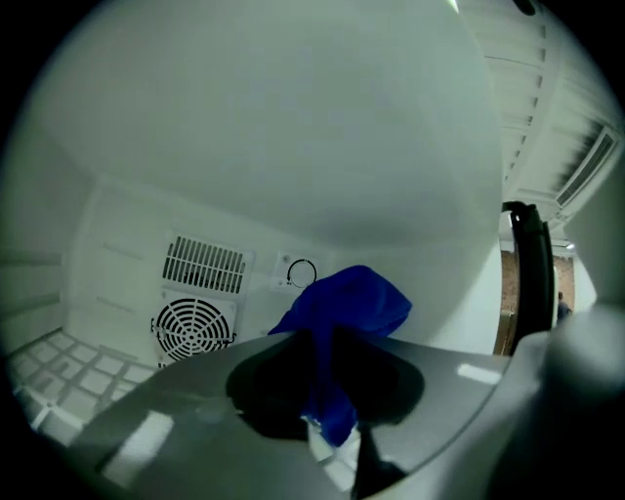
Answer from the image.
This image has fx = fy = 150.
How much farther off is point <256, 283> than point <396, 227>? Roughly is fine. About 6 centimetres
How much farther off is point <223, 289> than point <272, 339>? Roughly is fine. About 6 centimetres
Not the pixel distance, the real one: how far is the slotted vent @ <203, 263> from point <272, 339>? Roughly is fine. About 12 centimetres
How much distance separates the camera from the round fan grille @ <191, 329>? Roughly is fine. About 12 centimetres
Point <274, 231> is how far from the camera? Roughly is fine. About 18 centimetres
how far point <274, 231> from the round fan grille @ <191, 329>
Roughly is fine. About 15 centimetres
